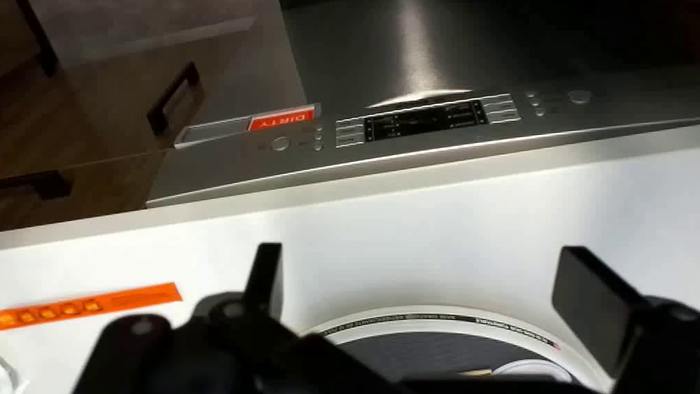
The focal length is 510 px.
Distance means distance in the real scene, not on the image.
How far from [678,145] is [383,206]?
247 millimetres

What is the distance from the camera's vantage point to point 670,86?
50.3cm

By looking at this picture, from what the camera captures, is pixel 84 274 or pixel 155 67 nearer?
pixel 84 274

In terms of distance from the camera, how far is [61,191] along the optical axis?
0.593 metres

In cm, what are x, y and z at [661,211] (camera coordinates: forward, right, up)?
(46.3, 27.3, -1.3)

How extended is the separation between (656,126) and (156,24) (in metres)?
1.126

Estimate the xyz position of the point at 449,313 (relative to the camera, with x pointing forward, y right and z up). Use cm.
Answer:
(52.6, 10.2, -12.0)

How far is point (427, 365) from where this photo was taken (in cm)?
54.9

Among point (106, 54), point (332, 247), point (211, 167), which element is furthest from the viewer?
point (106, 54)

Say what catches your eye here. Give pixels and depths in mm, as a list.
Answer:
- panel (425, 122): 521 mm

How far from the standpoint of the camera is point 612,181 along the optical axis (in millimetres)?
447

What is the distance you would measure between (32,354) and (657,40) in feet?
2.664

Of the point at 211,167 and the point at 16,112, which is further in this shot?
the point at 16,112

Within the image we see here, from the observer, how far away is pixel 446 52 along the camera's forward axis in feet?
2.257

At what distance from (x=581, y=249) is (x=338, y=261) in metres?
0.354

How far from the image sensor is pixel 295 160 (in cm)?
51.2

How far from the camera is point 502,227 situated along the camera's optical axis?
1.553 feet

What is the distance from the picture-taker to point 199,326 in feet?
0.369
